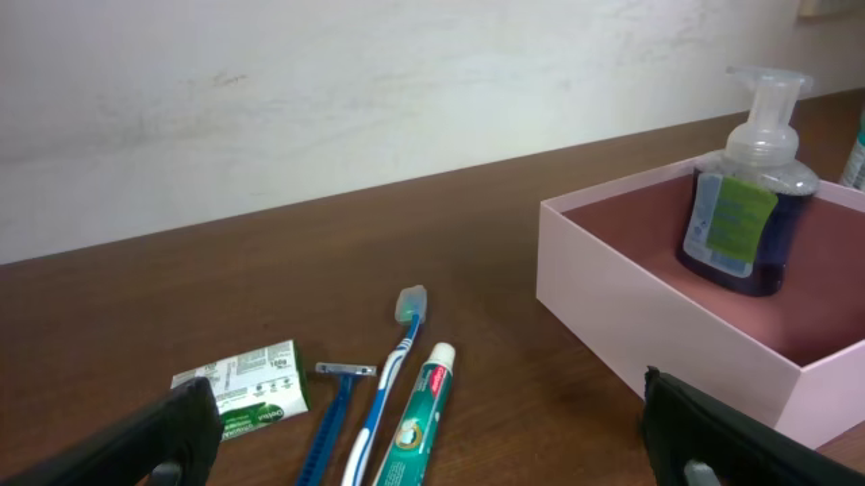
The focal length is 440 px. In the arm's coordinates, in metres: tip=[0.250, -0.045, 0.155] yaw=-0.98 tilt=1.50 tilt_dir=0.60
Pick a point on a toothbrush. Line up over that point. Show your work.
Toothbrush: at (412, 296)
Going straight down, the gripper lands: below the picture
Offset right in the picture ~ -0.031 m
Offset up in the picture ~ 0.240 m
Picture right, in the arm's axes = (cos(yaw), sin(yaw)) = (cos(-0.98), sin(-0.98)) = (0.557, -0.830)
Picture up, in the arm's axes = (-sin(yaw), cos(yaw)) = (0.830, 0.557)
Move = offset right * picture right + offset up * picture up = -0.031 * (0.557, -0.830) + 0.240 * (0.830, 0.557) = (0.182, 0.159) m
New position = tip + move = (0.250, -0.045) + (0.182, 0.159) = (0.432, 0.114) m
Distance to move = sqrt(0.182**2 + 0.159**2) = 0.242 m
Already lined up (within 0.02 m)? 0.242 >= 0.02, so no
